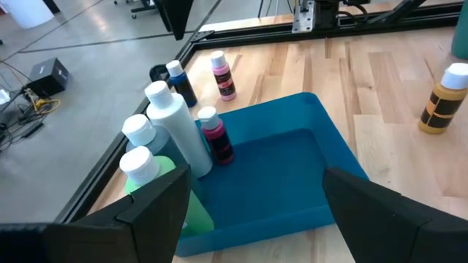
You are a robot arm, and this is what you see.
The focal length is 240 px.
1. If the magenta bottle at (221, 70) and the white cap at (139, 164) exchange spots in this image, where does the magenta bottle at (221, 70) sit relative to the white cap at (139, 164), right or left?
[a] right
[b] left
[b] left
2. Judging sizes from this photo as if everything were the same distance away, would you overestimate or underestimate the size of the magenta bottle at (221, 70) relative to the white cap at (139, 164)?
[a] overestimate
[b] underestimate
[b] underestimate
3. Would an arrow drawn from the gripper pointing toward the white cap at (139, 164) aim to the left or right?
[a] left
[b] right
[a] left
4. A robot ignoring depth compares the image sizes of the small blue bottle at (179, 80) and the white cap at (139, 164). Would it underestimate or overestimate the true size of the white cap at (139, 164) relative to the small blue bottle at (179, 80)?
[a] underestimate
[b] overestimate
[b] overestimate
